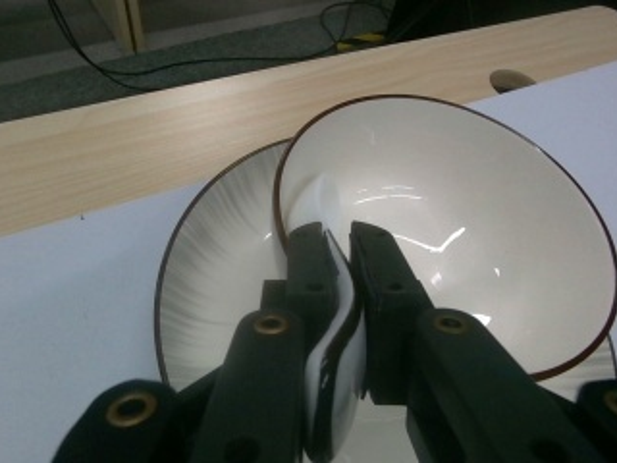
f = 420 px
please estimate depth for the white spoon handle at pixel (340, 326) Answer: Approximately 7.7 cm.
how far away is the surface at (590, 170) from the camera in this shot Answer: Roughly 27.9 cm from the viewpoint.
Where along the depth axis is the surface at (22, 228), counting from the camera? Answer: That's 21.1 cm.
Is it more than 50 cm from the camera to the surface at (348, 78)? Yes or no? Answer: no
